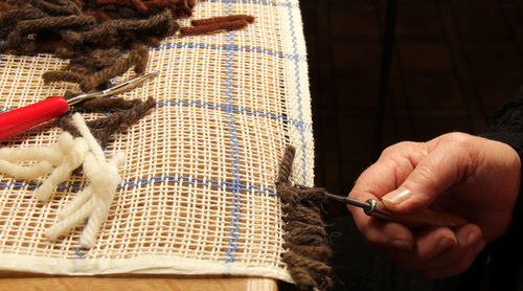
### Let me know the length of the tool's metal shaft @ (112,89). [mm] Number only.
71

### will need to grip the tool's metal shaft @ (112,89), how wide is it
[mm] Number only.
5

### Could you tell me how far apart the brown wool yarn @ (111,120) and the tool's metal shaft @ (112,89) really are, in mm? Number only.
35

